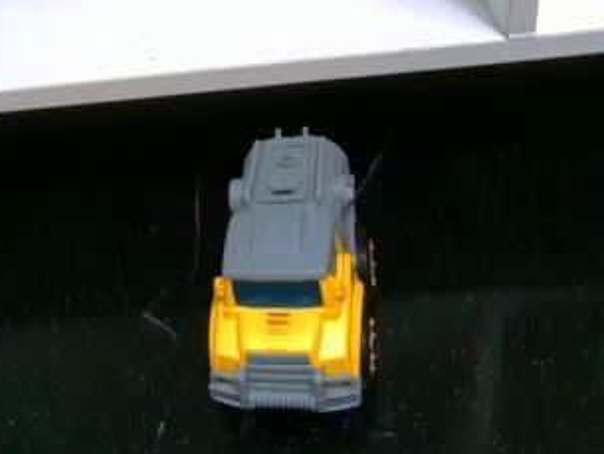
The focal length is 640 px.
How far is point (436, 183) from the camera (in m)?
0.361
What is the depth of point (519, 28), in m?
0.302
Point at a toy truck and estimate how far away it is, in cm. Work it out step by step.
Location: (292, 312)
Edge pixels: (292, 137), (292, 409)
Size in the image = 409 − 137 = 272 px
Real size ≈ 10.6 cm
Depth = focal length × real size / size in the image = 640 × 10.6 / 272 = 24.9 cm
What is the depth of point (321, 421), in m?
0.251
